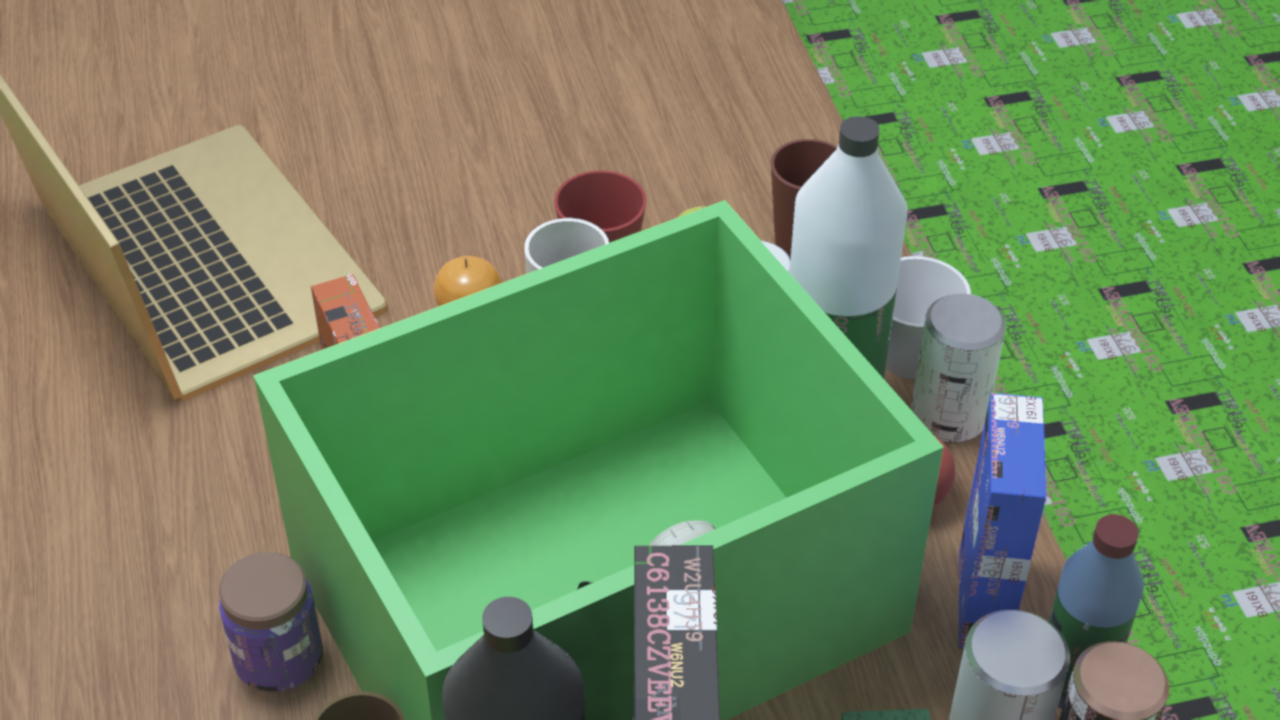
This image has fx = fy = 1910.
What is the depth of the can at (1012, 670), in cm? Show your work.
True size ≈ 7.2 cm
Endpoints: (962, 660), (1064, 682)
Size in pixels = √((1064 − 962)² + (682 − 660)²) = 104 px
Distance from the camera = focal length × true size / size in pixels = 1910 × 7.2 / 104 = 132.2 cm
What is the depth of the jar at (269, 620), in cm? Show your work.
True size ≈ 10.8 cm
Endpoints: (253, 554), (287, 688)
Size in pixels = √((287 − 253)² + (688 − 554)²) = 138 px
Distance from the camera = focal length × true size / size in pixels = 1910 × 10.8 / 138 = 149.5 cm
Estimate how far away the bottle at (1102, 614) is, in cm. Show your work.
True size ≈ 5.7 cm
Endpoints: (1054, 600), (1132, 624)
Size in pixels = √((1132 − 1054)² + (624 − 600)²) = 82 px
Distance from the camera = focal length × true size / size in pixels = 1910 × 5.7 / 82 = 132.8 cm
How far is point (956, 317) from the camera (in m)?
1.576
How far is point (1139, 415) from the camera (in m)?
2.585
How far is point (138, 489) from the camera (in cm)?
160.4
